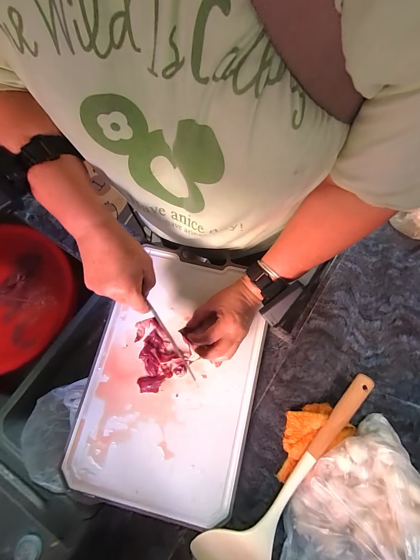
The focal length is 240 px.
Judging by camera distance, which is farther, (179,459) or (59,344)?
(59,344)

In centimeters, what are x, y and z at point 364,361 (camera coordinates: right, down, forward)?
(26.0, 13.7, 39.6)

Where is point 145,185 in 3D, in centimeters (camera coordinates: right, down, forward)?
(-7.4, -10.7, 26.8)

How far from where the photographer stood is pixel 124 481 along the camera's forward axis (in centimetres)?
33.8

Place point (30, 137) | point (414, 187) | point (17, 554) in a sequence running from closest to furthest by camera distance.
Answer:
1. point (414, 187)
2. point (30, 137)
3. point (17, 554)

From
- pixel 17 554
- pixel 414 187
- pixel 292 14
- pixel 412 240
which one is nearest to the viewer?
pixel 292 14

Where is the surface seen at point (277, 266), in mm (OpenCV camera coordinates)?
(94, -18, 329)

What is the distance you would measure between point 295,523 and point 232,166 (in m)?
0.46

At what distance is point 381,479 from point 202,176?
1.336 feet

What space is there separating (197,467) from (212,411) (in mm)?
79

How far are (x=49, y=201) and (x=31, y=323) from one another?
16.94 inches

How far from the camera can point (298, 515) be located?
1.068 feet

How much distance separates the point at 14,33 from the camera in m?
0.17

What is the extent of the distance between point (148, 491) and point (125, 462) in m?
0.05

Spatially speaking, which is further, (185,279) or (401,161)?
(185,279)

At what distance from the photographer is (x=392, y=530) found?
10.50 inches

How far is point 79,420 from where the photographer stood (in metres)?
0.36

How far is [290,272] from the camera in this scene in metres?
0.33

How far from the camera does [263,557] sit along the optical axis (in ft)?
0.96

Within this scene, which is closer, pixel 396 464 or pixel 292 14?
pixel 292 14

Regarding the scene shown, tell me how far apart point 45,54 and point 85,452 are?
0.46m

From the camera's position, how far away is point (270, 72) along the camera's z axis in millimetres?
137

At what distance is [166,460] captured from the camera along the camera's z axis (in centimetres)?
35.0
